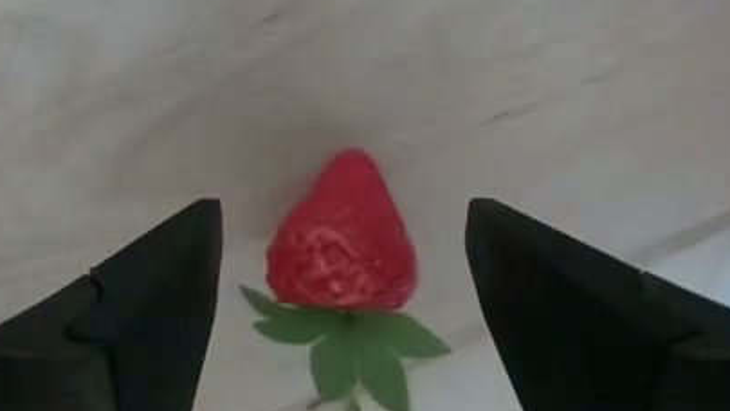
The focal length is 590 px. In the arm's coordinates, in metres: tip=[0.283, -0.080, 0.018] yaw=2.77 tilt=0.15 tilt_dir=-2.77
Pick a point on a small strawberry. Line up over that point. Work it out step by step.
Small strawberry: at (343, 240)
Spot straight below the gripper: (350, 229)
Gap right in the picture ≈ -0.002 m
Gap up in the picture ≈ -0.002 m
Picture right, in the arm's axes = (cos(yaw), sin(yaw)) = (cos(2.77), sin(2.77)) = (-0.932, 0.363)
Picture up, in the arm's axes = (-sin(yaw), cos(yaw)) = (-0.363, -0.932)
Move = gap right × picture right + gap up × picture up = -0.002 × (-0.932, 0.363) + (-0.002) × (-0.363, -0.932) = (0.003, 0.001) m
Goal = tip + move = (0.283, -0.080) + (0.003, 0.001) = (0.286, -0.079) m
Length of the move = √(0.003² + 0.001²) = 0.003 m
Lined up to begin with (within 0.02 m)? 0.003 < 0.02, so yes
